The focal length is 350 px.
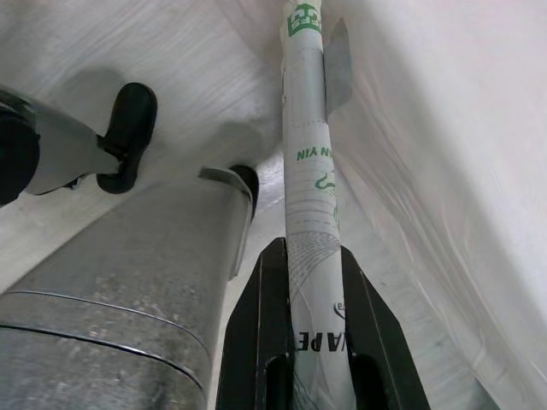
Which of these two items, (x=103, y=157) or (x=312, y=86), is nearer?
(x=312, y=86)

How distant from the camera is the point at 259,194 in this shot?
2.072ft

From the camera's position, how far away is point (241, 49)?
1.915 feet

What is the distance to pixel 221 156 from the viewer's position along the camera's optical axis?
0.619 m

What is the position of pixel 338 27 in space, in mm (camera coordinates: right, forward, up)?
(20, 106, 54)

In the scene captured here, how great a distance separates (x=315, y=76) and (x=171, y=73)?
542 millimetres

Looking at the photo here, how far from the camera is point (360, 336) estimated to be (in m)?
0.067

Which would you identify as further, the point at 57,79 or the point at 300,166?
the point at 57,79

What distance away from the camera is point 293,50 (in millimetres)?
113

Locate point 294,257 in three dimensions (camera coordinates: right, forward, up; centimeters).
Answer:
(0.4, 7.6, -1.3)

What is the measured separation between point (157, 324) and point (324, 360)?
6.9cm

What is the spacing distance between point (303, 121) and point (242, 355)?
0.206 feet

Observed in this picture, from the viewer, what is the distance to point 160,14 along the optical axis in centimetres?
56.6

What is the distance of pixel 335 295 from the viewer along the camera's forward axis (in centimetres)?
7.0

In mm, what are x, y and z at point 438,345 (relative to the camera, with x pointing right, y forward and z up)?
(329, 690, -291)

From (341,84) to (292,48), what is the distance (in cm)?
2.6

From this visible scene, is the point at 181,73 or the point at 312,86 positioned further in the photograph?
the point at 181,73

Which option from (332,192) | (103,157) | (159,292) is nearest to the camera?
(332,192)

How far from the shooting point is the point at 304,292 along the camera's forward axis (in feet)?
0.231

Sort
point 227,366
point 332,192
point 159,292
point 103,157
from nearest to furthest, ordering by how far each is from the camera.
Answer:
1. point 227,366
2. point 332,192
3. point 159,292
4. point 103,157

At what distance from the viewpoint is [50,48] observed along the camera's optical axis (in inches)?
22.76

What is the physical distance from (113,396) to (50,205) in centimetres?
65.0
